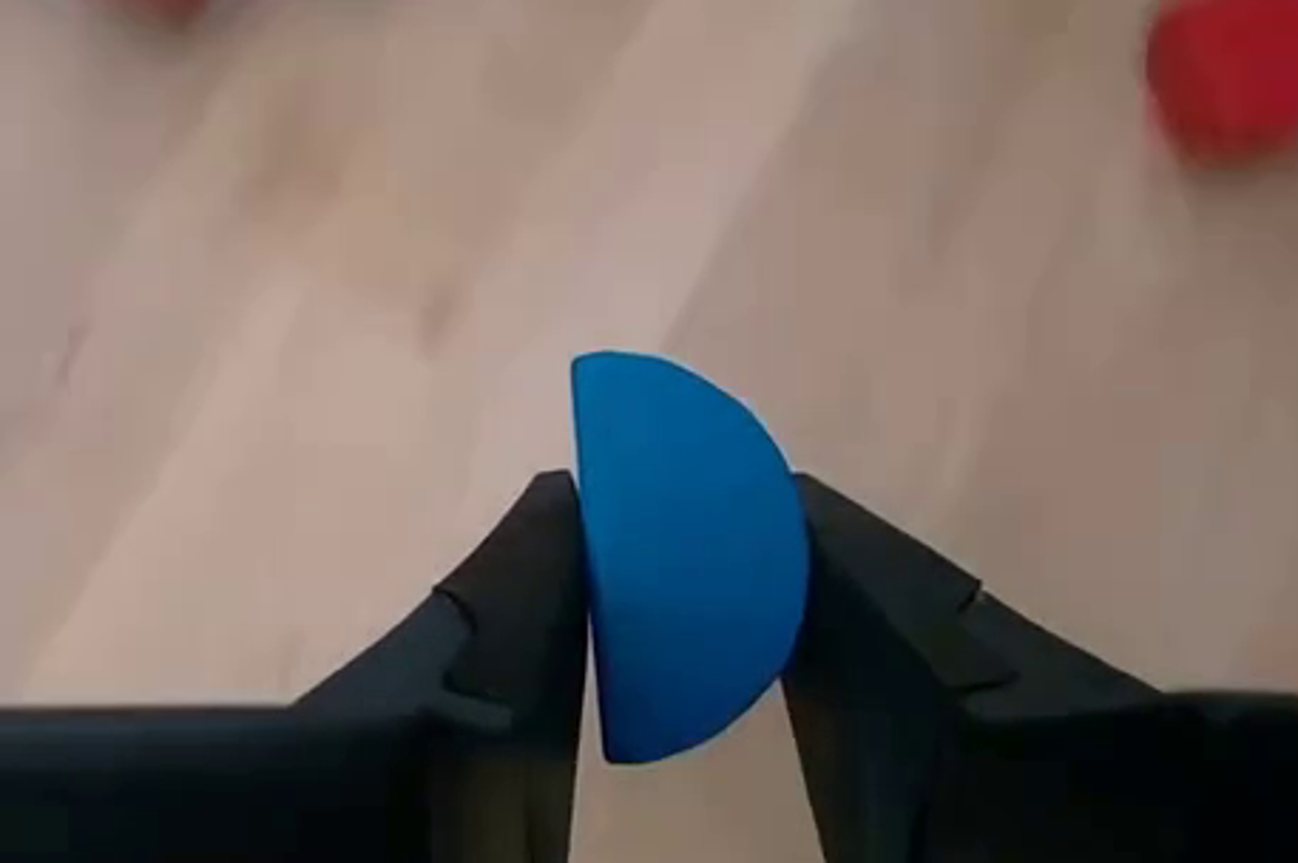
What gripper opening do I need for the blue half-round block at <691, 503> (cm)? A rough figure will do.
It measures about 2cm.

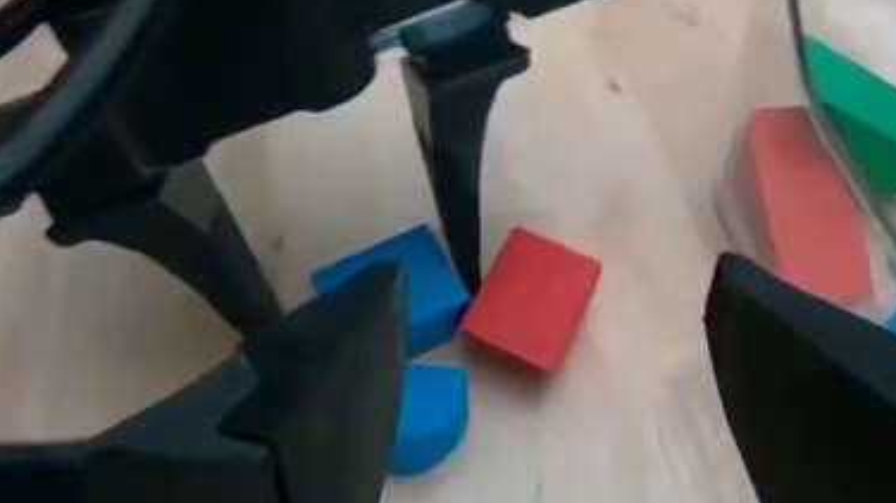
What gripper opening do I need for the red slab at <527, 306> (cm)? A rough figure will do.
It measures about 3cm.

